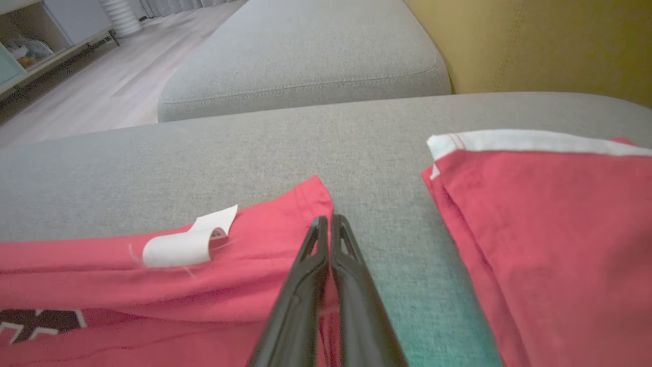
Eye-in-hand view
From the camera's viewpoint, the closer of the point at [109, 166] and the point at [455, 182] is the point at [455, 182].
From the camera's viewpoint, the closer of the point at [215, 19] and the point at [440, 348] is the point at [440, 348].
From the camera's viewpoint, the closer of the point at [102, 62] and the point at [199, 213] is the point at [199, 213].
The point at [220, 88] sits 43.2 centimetres from the camera.
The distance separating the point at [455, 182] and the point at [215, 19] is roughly 301.3 centimetres.
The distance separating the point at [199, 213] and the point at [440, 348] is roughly 16.8 centimetres.
